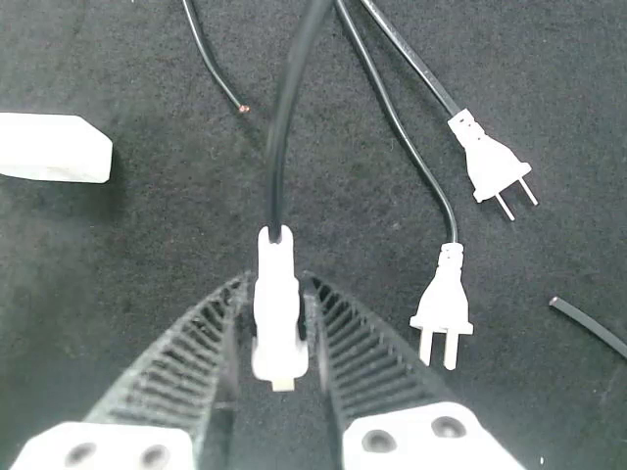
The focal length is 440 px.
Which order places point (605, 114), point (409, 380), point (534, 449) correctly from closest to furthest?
1. point (409, 380)
2. point (534, 449)
3. point (605, 114)

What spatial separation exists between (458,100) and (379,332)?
5.57 inches

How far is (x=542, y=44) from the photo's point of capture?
211 mm

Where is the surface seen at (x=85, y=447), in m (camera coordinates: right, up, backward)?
(-0.038, -0.037, -0.076)

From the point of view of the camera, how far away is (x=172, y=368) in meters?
0.095

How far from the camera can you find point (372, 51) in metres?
0.209

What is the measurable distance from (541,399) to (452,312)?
0.056 metres

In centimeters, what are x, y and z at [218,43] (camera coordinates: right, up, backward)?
(-4.1, 8.7, -20.9)

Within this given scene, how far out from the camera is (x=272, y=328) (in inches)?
4.81

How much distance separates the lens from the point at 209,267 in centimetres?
19.4

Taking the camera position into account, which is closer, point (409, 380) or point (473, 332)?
point (409, 380)

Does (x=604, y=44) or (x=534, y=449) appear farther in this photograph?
(x=604, y=44)

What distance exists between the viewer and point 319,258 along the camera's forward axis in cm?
19.5

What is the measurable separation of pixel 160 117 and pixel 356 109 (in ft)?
0.294

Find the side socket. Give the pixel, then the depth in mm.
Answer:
(49, 147), 170 mm

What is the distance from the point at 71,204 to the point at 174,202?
0.045m

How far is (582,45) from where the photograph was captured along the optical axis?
0.211 meters

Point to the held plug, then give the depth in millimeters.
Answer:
(276, 334), 122 millimeters

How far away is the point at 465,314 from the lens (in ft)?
0.591
